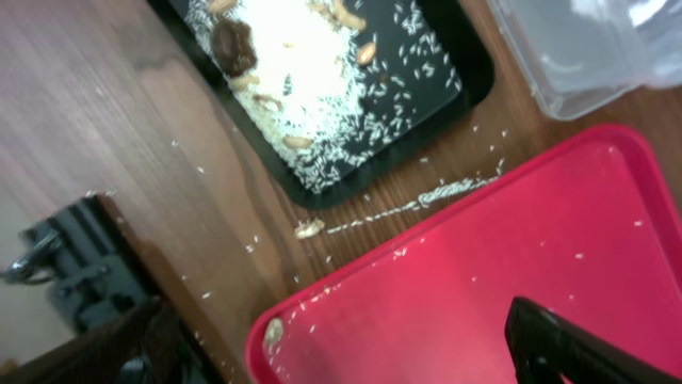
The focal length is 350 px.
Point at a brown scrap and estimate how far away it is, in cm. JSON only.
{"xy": [309, 226], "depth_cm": 30.7}
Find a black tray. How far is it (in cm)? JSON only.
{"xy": [448, 96], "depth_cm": 29.9}
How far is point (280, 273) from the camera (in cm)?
31.2
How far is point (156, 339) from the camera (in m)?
0.086
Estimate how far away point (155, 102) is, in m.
0.286
